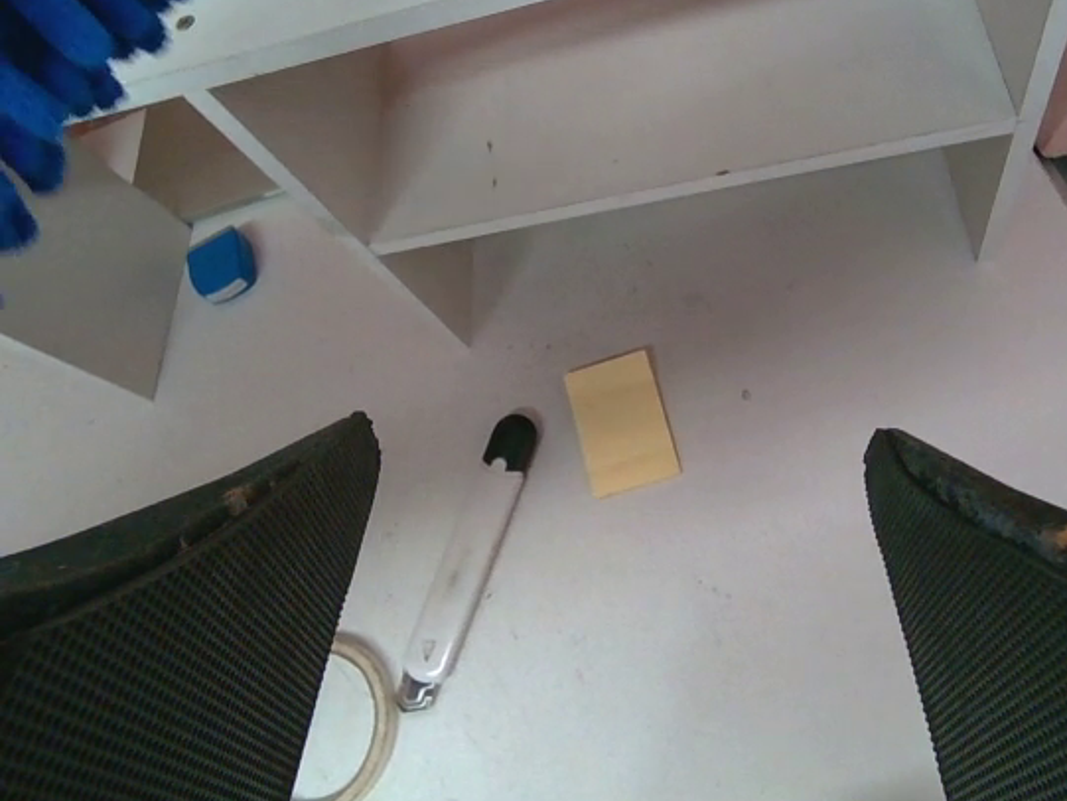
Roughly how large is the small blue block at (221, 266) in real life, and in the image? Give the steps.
Actual size ≈ 4.7 cm
Endpoints: (191, 282), (251, 252)
Size in pixels = √((251 − 191)² + (282 − 252)²) = 67 px
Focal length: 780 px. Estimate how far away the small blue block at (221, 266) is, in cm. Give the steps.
Depth = focal length × actual size / size in pixels = 780 × 4.7 / 67 = 54.7 cm
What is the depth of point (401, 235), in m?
0.393
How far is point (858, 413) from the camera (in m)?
0.422
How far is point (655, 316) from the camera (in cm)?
47.8
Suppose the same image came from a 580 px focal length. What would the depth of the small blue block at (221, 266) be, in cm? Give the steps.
Depth = focal length × actual size / size in pixels = 580 × 4.7 / 67 = 40.7 cm
